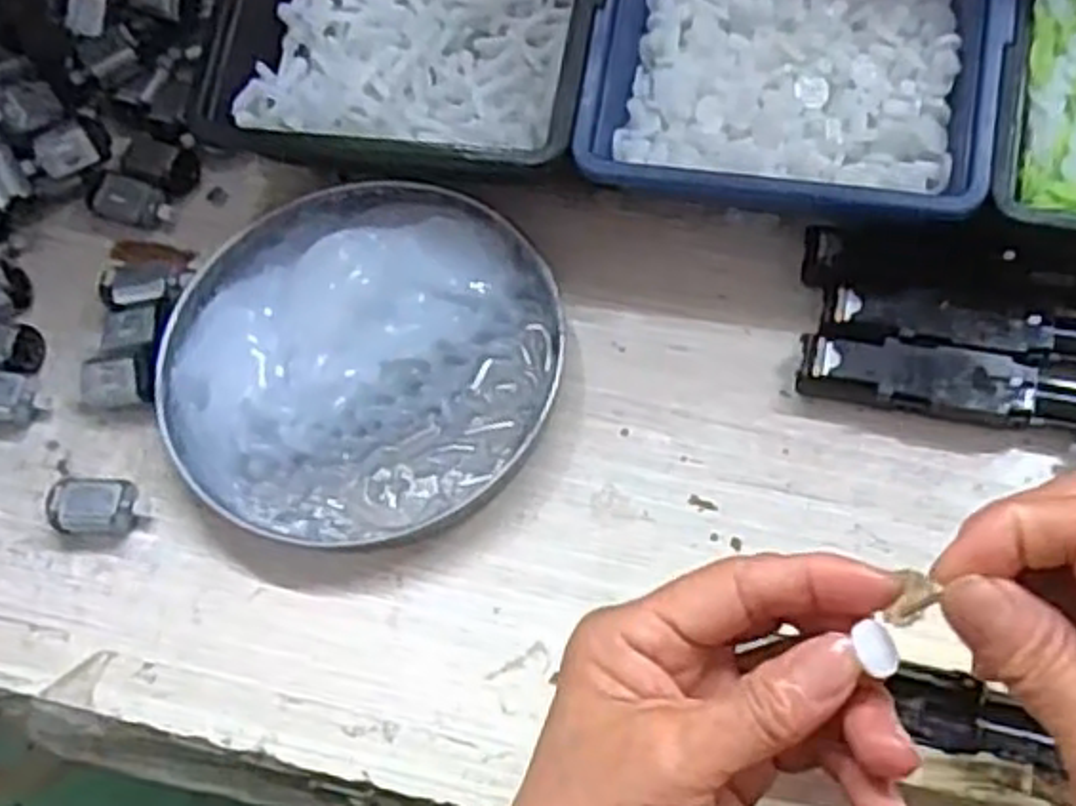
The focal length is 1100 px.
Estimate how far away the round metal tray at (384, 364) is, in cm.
40.4
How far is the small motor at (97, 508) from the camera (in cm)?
38.8
